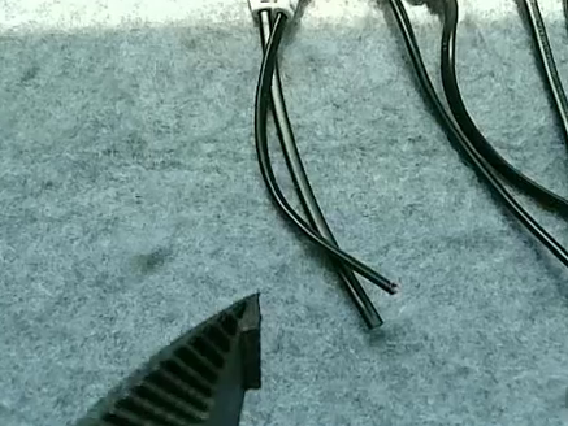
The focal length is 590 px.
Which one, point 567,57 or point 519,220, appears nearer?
point 519,220

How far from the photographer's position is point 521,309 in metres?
0.195

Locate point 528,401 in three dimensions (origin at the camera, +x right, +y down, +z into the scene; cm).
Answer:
(7.9, 6.1, 18.7)

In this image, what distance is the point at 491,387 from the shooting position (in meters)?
0.188

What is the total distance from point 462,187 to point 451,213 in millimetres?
11

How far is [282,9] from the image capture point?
0.717 ft

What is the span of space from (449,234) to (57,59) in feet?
0.529

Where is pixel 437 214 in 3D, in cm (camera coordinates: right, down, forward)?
(5.4, 0.1, 20.6)

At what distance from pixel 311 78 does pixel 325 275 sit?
7.6cm

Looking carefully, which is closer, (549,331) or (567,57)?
(549,331)

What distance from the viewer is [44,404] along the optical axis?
0.193 meters

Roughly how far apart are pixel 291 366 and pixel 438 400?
49mm

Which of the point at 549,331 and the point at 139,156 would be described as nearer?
the point at 549,331

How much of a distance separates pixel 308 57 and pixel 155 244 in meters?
0.091

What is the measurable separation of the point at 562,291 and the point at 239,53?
5.69 inches

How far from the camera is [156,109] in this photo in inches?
8.74

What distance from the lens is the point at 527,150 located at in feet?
0.693

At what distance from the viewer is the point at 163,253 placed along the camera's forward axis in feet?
0.675

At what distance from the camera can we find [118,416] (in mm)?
92

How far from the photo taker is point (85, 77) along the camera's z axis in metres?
0.228

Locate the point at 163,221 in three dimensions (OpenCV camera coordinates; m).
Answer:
(-0.043, 0.003, 0.209)
